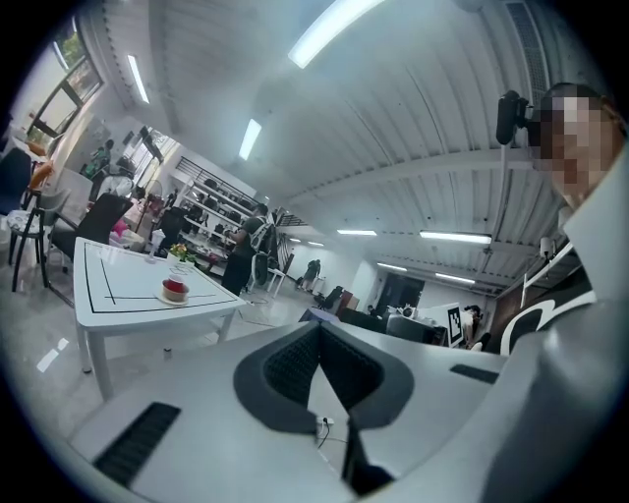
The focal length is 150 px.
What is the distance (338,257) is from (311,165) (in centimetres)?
352.1

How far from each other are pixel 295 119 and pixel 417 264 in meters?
5.26

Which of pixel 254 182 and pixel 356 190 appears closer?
pixel 356 190

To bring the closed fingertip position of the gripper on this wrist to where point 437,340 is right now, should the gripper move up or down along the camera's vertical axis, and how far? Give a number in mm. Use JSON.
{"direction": "down", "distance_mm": 72}

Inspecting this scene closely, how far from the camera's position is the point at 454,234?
6.748 feet

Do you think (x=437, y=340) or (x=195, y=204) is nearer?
(x=437, y=340)

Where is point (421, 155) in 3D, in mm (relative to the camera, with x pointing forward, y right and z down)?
(1448, 1305, -1196)

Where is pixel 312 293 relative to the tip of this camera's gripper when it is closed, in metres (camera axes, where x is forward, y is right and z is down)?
(5.239, -0.183, 1.506)

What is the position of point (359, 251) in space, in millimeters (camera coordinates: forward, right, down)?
(5367, 1564, 1)

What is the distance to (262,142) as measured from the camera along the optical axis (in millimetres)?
2349

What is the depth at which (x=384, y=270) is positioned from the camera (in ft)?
17.64

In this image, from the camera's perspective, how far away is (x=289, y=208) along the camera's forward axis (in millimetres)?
4456

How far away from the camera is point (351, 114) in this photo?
4.428ft

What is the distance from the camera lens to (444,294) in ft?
13.58

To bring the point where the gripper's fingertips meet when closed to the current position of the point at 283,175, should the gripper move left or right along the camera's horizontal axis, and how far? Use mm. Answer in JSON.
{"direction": "left", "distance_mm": 794}

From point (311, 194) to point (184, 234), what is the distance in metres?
3.02

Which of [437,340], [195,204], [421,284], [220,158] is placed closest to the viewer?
[437,340]

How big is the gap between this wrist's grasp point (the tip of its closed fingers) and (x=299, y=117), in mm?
2419

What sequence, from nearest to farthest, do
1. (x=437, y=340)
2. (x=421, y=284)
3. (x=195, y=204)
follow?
(x=437, y=340)
(x=195, y=204)
(x=421, y=284)

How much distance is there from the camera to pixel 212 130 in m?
2.21

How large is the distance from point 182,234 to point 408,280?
6.98 metres

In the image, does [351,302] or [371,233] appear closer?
[371,233]

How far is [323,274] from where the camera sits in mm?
5376

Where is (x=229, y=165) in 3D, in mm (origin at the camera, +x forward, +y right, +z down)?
(3405, -2389, -2346)

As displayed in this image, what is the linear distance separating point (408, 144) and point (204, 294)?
239.1 cm

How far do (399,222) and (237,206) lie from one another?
12.782 feet

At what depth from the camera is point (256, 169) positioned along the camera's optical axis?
3.38 meters
